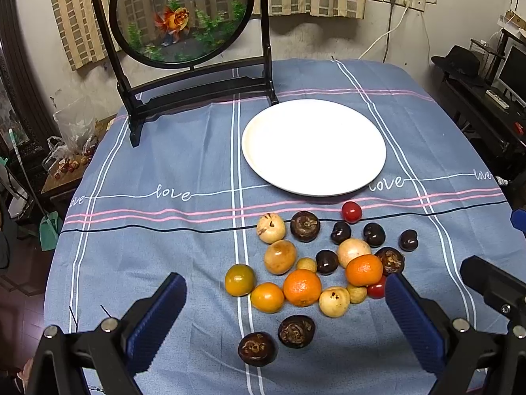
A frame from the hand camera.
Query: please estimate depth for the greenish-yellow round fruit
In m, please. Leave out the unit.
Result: 0.279
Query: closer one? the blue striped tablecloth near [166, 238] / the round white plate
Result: blue striped tablecloth
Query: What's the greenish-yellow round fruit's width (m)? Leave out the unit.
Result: 0.039
